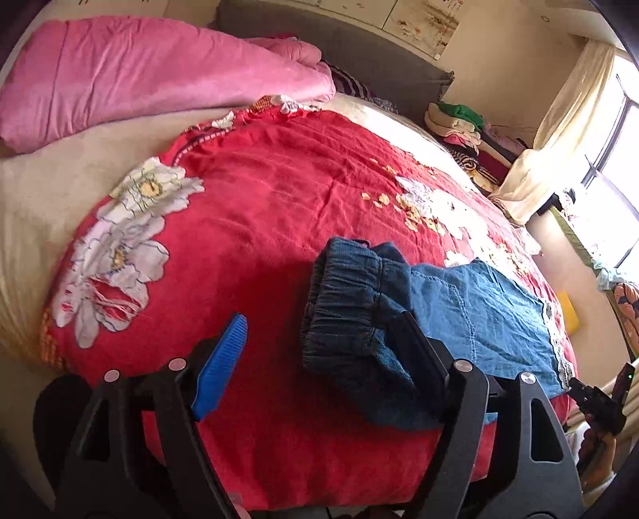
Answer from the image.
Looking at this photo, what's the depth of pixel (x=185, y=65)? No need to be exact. About 0.32 metres.
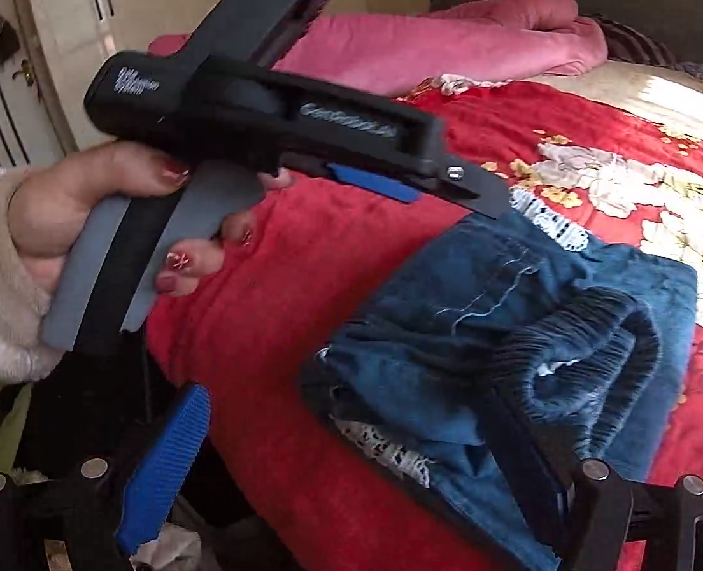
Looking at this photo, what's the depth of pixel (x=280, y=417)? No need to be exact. About 0.24 metres.
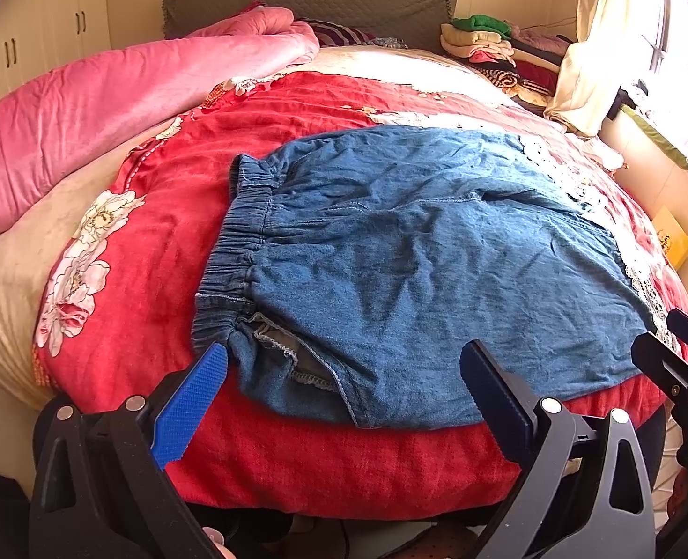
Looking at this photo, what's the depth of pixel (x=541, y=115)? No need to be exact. About 1.27 metres.
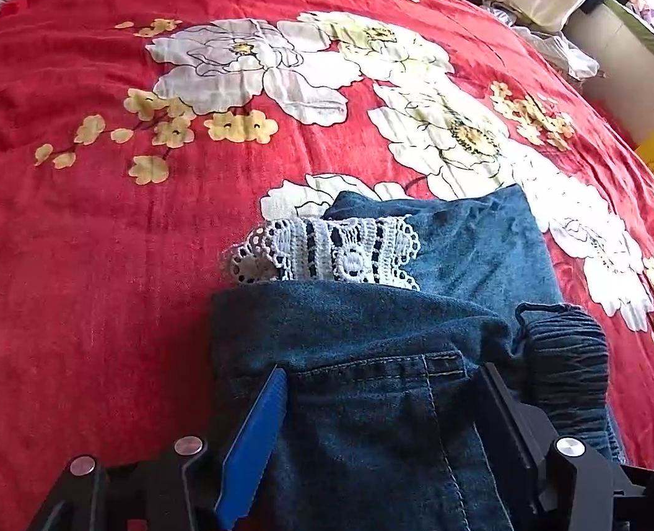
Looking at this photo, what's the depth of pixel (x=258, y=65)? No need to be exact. About 0.25 metres.
